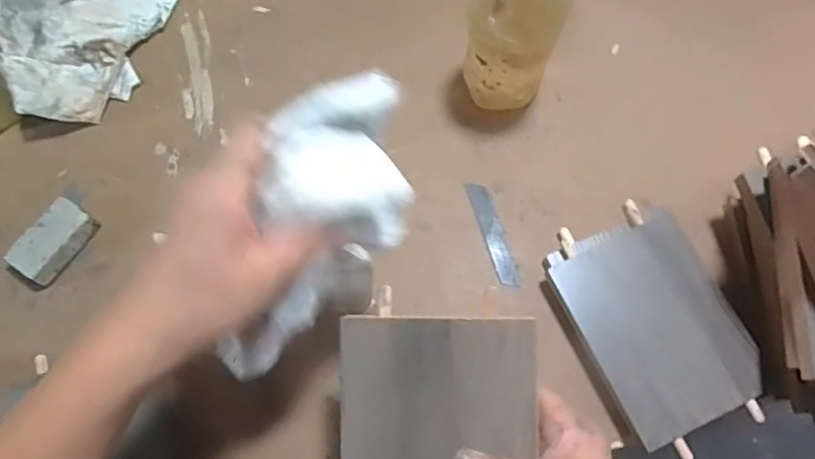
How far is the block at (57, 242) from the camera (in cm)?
48.8
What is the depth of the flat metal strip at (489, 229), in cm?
50.5
